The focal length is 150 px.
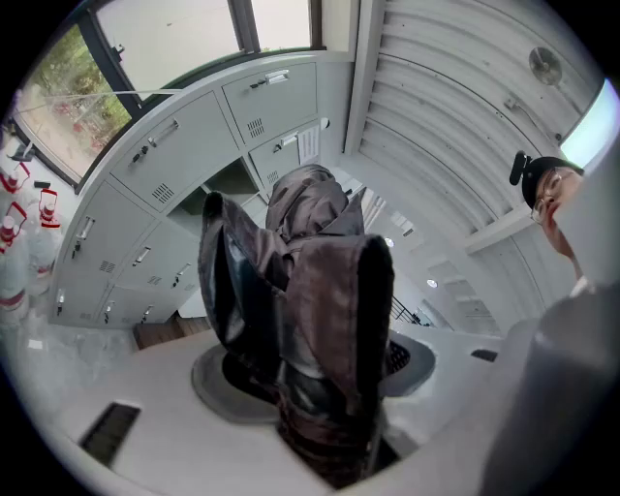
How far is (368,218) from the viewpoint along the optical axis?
548.0 centimetres

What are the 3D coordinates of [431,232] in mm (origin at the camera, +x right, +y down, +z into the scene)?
(1387, -167, 1407)

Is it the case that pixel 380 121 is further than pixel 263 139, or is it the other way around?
pixel 380 121

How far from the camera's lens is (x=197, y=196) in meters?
0.814

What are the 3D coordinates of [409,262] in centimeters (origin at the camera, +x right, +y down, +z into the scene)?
(380.9, 60.9, 506.0)

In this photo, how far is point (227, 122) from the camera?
38.8cm

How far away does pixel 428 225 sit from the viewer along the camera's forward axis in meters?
1.414

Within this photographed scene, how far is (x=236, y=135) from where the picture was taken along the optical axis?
1.482ft

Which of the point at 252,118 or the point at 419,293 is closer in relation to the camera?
the point at 252,118

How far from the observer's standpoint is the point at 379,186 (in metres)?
1.620

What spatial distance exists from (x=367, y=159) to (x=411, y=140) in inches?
24.77

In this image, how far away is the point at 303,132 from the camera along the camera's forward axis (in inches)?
25.04

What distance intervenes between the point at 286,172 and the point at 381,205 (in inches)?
184.56

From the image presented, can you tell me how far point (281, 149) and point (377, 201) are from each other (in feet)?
15.619

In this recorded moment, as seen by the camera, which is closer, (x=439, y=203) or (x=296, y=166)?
(x=296, y=166)

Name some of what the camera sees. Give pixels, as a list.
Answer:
- umbrella (320,292)

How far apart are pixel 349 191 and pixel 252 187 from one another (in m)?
2.344

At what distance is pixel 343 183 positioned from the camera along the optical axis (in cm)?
236.6
